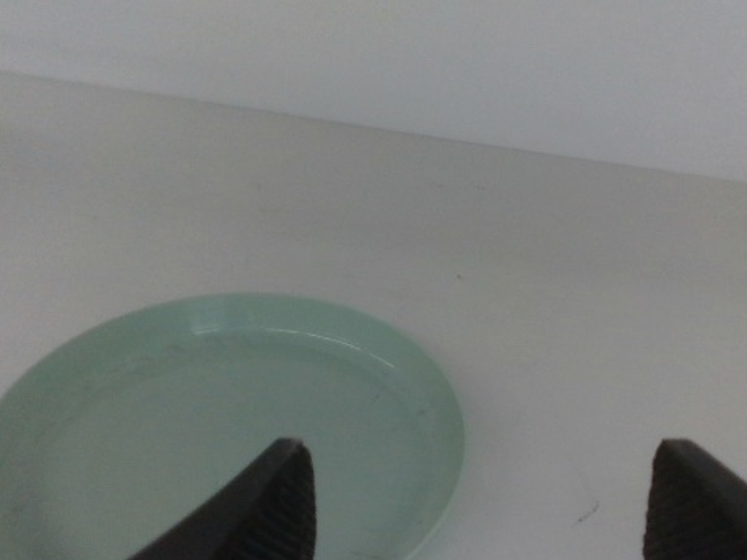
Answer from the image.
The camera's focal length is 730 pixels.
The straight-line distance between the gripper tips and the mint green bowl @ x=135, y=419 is 24.7 cm.
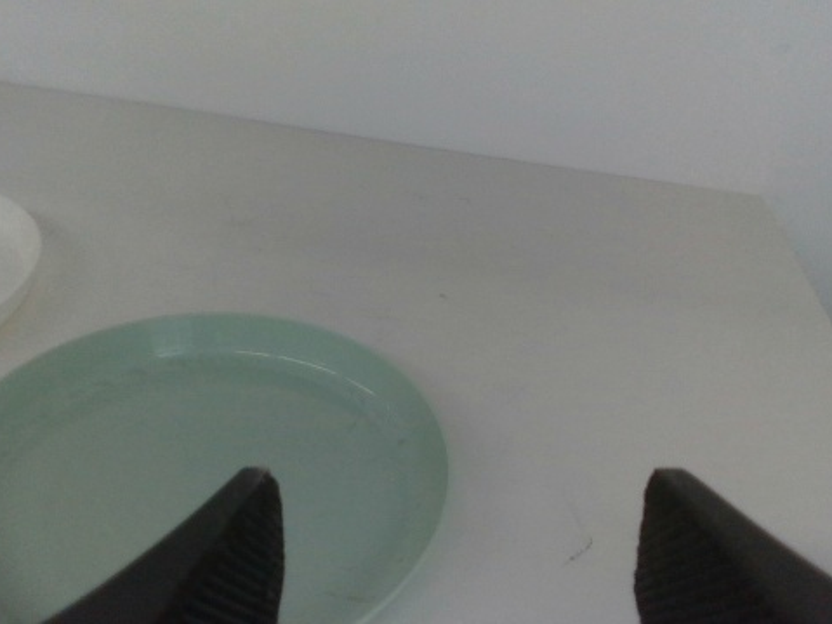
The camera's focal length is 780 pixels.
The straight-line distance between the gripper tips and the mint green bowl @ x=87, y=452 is 24.4 cm.
